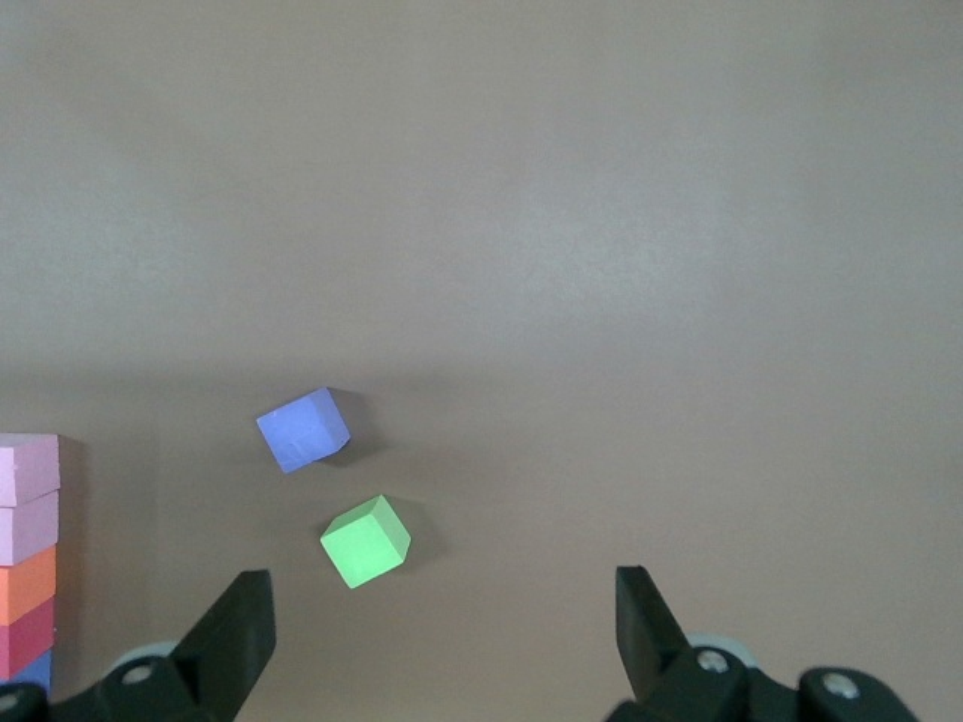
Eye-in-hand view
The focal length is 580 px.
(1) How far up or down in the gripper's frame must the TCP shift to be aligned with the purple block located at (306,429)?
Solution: 1.9 in down
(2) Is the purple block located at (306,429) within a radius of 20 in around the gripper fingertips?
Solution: yes
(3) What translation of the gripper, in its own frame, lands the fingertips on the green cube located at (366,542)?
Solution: 3.9 in left, 6.2 in down, 15.1 in forward
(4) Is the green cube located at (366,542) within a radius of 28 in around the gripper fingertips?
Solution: yes
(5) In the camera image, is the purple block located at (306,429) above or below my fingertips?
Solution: above
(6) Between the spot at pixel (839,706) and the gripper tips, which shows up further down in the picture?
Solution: the spot at pixel (839,706)
